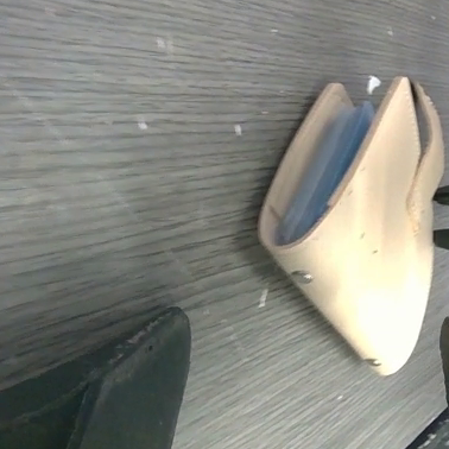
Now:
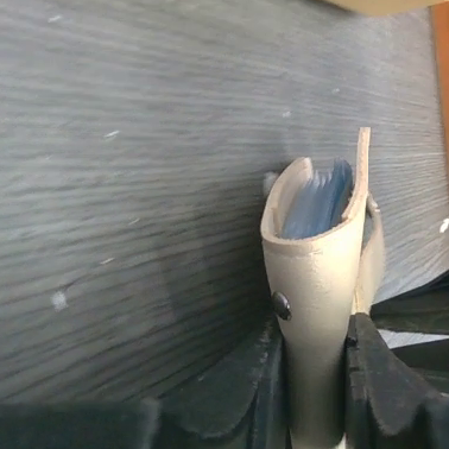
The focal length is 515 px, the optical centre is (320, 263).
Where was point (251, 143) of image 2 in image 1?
[360, 51]
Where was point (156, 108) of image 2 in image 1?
[300, 17]
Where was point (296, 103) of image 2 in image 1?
[398, 25]
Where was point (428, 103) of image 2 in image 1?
out of view
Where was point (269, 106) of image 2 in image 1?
[376, 24]
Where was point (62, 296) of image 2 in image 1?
[239, 127]
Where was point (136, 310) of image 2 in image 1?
[277, 149]
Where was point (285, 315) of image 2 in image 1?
moved
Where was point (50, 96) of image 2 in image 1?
[242, 3]
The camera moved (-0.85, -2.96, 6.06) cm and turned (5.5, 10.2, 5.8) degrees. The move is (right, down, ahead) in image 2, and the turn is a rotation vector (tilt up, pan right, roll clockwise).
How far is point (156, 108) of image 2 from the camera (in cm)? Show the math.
In image 1: (300, 17)
Lens distortion: small
Corrected for the turn = (300, 17) rotated by (-5.5, -10.2, -5.8) degrees = (187, 77)
Shift in x = 187 − 156 = 31 px
Pixels from centre = 187 − 320 = -133 px
Depth = (focal length × move right − pixels from centre × move ahead) / shift = (515 × (-0.85) − (-133) × 6.06) / 31 = (-437.75 − (-805.98)) / 31 = 368.23 / 31 = 11.9 cm
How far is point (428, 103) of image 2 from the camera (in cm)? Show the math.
In image 1: out of view, so can't triangulate
Depth by eye ≈ 33.8 cm
